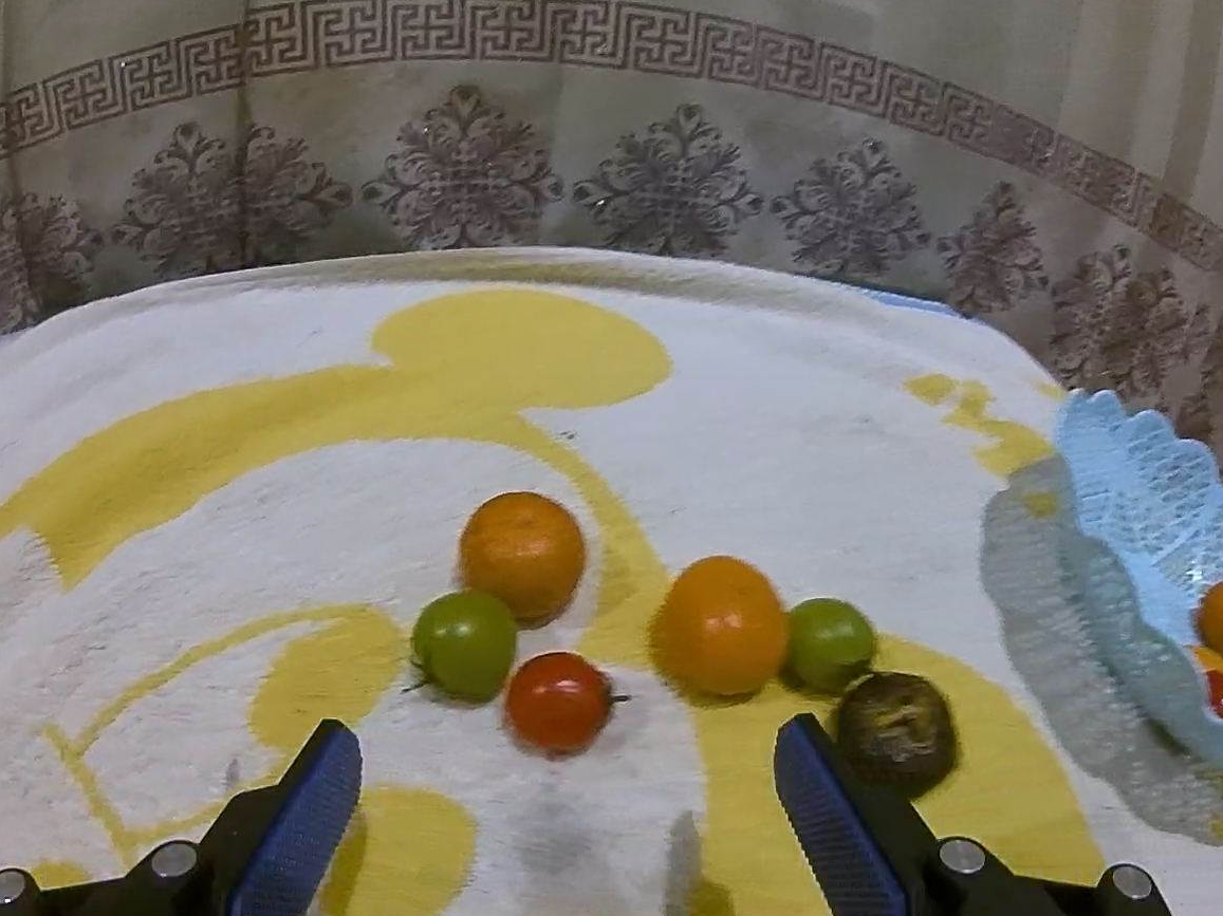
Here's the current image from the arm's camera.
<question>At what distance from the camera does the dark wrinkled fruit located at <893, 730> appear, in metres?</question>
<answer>I'd estimate 0.16 metres.</answer>
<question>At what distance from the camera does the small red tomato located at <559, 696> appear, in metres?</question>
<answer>I'd estimate 0.16 metres.</answer>
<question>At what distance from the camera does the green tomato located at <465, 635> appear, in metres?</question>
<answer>I'd estimate 0.17 metres.</answer>
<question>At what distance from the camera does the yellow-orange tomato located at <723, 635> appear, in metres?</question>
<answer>I'd estimate 0.18 metres.</answer>
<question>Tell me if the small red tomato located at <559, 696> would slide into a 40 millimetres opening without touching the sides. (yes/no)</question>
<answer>Yes</answer>
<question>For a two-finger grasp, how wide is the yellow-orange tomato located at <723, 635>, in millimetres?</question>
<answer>It's about 39 millimetres across.</answer>
